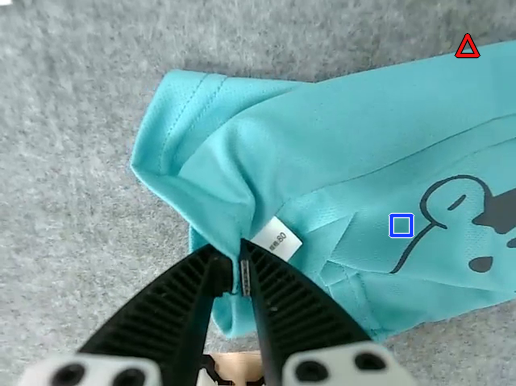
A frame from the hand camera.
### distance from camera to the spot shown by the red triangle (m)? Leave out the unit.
0.141

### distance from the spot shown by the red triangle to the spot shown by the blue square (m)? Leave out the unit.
0.076

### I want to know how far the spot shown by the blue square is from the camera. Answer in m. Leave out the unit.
0.161

